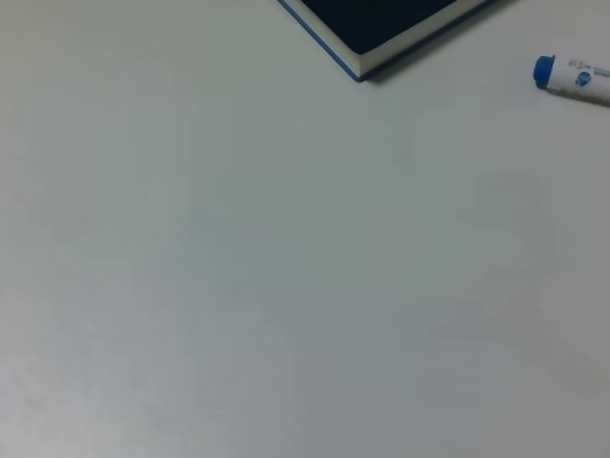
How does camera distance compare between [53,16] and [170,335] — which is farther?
[53,16]

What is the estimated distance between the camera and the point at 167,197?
16.25 inches

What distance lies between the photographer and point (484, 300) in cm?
38.0

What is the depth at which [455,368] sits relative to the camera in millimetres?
365

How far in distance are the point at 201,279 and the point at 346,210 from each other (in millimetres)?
74

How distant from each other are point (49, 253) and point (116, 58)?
11.8cm

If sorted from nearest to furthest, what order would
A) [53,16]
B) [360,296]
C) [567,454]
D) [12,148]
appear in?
[567,454], [360,296], [12,148], [53,16]

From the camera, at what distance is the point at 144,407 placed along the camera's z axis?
0.361 m

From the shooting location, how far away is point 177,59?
0.456 meters

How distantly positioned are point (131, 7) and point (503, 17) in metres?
0.202

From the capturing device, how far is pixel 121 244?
40.0 cm

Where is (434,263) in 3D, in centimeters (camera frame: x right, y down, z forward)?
(5.8, 1.5, 39.0)

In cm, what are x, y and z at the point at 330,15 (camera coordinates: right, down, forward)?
(1.3, -11.0, 44.2)

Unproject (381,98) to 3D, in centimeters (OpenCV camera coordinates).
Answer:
(3.9, -6.6, 43.8)

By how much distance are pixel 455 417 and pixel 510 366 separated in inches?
1.27

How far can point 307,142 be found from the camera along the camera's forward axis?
42.6 cm

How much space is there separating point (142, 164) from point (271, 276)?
0.294 ft

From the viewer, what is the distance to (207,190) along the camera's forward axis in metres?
0.414

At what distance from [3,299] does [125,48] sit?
15.1cm

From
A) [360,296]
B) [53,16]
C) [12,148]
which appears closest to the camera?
[360,296]

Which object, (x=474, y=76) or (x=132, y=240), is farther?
(x=474, y=76)

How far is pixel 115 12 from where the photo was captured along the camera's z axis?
475 mm

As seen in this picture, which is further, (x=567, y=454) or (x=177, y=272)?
(x=177, y=272)
